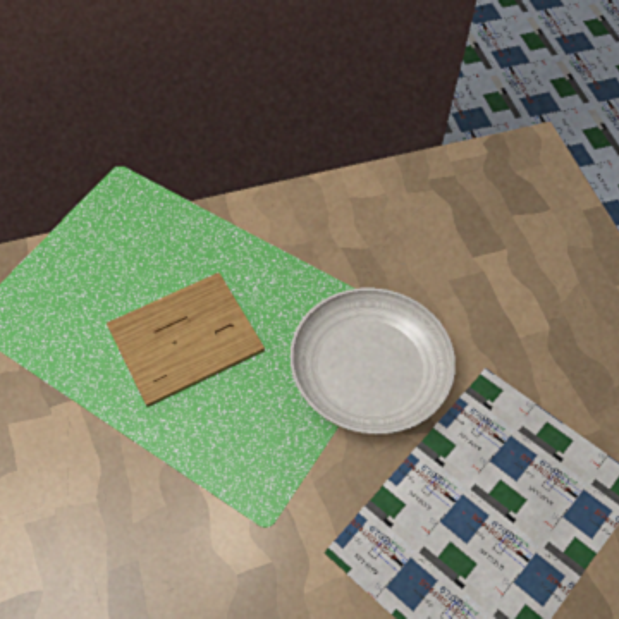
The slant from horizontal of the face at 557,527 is 0 degrees.
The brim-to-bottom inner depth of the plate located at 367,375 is 23 millimeters.
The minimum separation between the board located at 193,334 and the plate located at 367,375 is 35 millimeters.
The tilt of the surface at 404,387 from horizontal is 0 degrees.
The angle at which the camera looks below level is 59 degrees.
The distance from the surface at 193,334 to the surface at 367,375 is 218 millimeters.
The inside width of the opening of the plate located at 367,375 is 186 millimeters.
